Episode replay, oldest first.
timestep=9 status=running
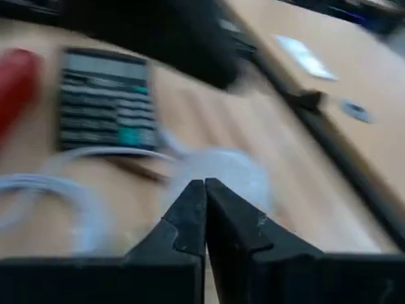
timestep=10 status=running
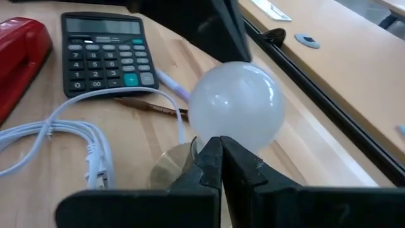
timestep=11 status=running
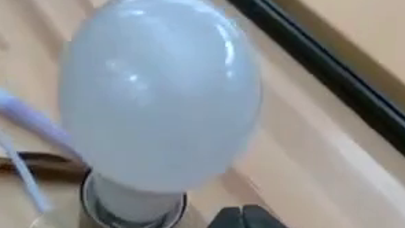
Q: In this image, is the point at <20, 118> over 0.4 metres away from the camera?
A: nope
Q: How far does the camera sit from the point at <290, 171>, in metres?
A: roughly 0.308 metres
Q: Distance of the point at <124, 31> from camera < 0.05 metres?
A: nope
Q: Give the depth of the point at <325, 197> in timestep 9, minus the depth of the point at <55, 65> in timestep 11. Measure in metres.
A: 0.086 metres
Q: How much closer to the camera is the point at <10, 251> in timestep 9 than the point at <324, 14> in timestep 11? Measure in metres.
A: 0.271 metres
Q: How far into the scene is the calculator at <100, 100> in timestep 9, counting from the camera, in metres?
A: roughly 0.344 metres
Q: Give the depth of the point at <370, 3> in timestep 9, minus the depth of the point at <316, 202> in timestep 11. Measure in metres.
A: 2.269 metres
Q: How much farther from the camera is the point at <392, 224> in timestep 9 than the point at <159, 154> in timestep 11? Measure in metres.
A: 0.295 metres
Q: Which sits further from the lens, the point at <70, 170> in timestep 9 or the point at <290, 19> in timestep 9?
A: the point at <290, 19> in timestep 9
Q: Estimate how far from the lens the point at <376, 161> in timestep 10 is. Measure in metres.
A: roughly 0.312 metres
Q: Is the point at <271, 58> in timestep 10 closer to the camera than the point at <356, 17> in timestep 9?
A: yep
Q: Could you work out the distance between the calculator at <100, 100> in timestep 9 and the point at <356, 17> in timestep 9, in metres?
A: roughly 3.366 metres
